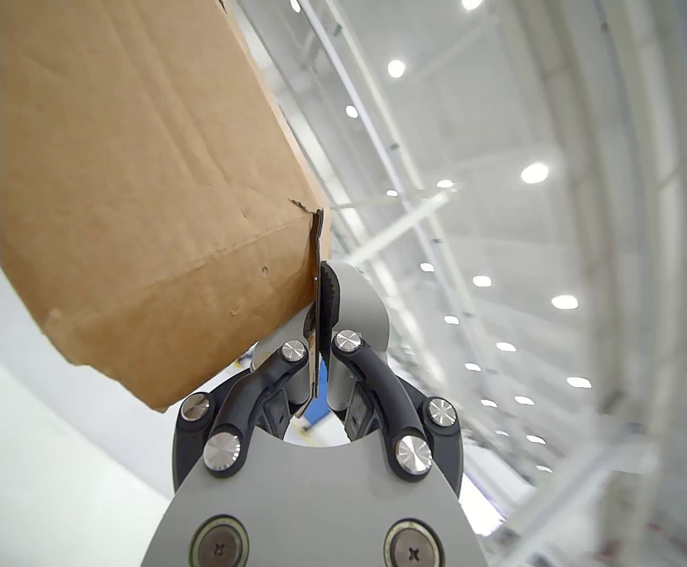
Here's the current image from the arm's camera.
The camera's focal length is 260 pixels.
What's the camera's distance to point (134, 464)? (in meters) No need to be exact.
It's 0.41 meters away.
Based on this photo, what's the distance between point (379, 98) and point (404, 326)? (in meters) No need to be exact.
Just about 4.68 meters.
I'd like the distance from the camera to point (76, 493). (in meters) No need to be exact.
It's roughly 0.30 meters from the lens.
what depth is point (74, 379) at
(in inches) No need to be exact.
It's about 16 inches away.
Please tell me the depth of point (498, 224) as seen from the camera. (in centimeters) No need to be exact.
About 341 centimeters from the camera.
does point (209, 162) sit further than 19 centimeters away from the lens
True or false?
False
